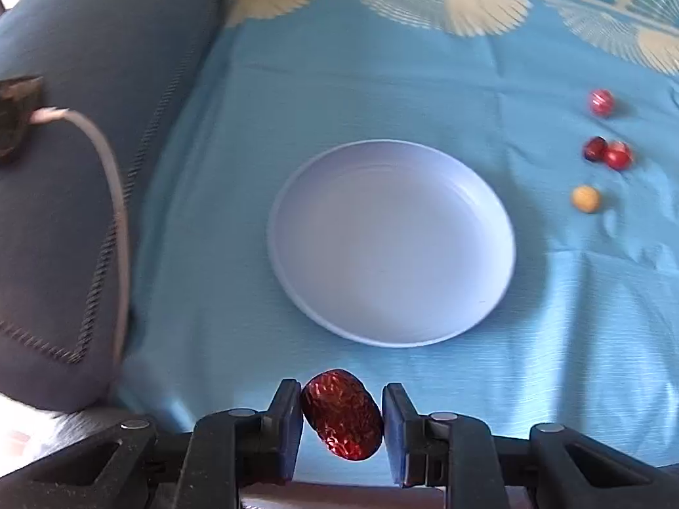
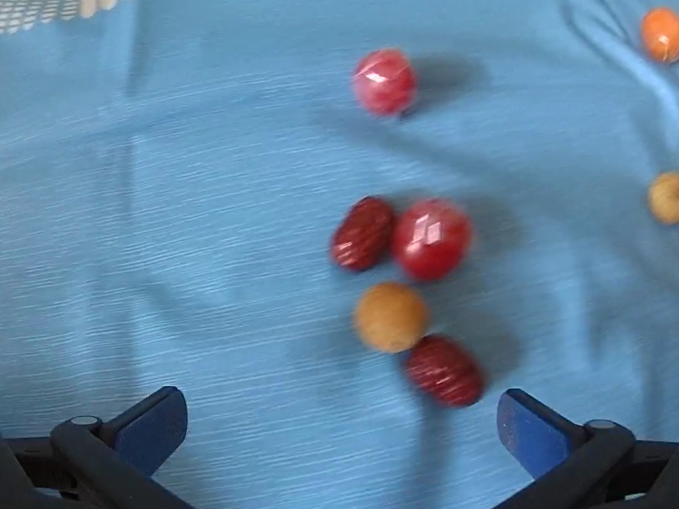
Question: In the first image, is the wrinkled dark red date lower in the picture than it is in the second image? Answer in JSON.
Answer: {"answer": "yes"}

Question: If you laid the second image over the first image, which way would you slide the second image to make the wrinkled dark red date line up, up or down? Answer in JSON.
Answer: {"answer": "down"}

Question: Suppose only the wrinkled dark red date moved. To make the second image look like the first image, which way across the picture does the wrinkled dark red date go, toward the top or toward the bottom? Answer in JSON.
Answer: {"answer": "toward the bottom"}

